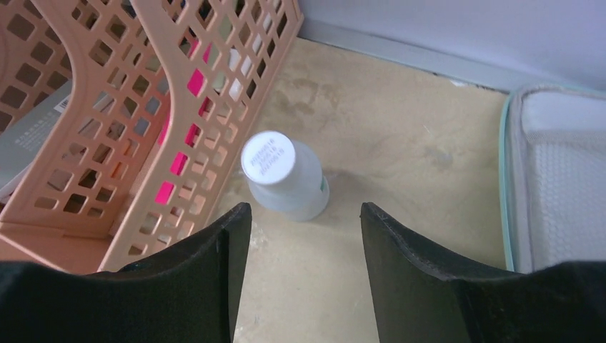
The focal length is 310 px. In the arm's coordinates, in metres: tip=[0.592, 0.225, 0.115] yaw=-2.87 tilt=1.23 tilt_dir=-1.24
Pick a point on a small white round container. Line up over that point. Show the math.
Small white round container: pixel (281, 162)
Where the gripper would land: (327, 235)
Gap right in the picture ≈ -0.011 m
Gap up in the picture ≈ 0.023 m
Picture right, in the arm's axes = (cos(yaw), sin(yaw)) = (cos(-2.87), sin(-2.87)) = (-0.963, -0.268)
Picture up, in the arm's axes = (-sin(yaw), cos(yaw)) = (0.268, -0.963)
Move = gap right · picture right + gap up · picture up = -0.011 · (-0.963, -0.268) + 0.023 · (0.268, -0.963) = (0.017, -0.019) m
New position = tip + move = (0.592, 0.225) + (0.017, -0.019) = (0.609, 0.206) m
Length of the move = √(0.017² + (-0.019)²) = 0.025 m
Lined up before moving (within 0.02 m)? 0.025 ≥ 0.02, so no
